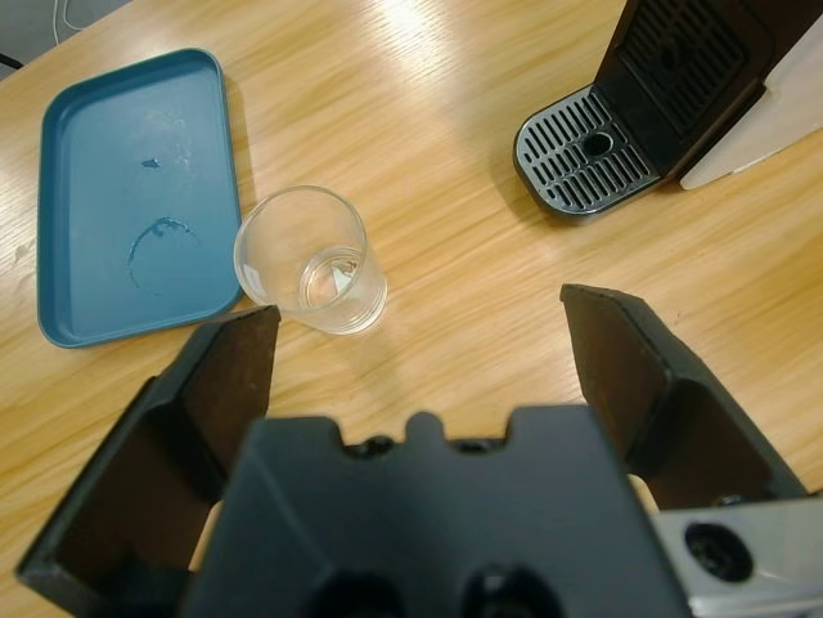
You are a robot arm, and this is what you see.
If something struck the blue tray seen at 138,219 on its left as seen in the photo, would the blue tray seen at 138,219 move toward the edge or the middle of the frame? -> the middle
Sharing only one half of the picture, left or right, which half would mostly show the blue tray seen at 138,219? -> left
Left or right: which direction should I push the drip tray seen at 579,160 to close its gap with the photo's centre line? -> left
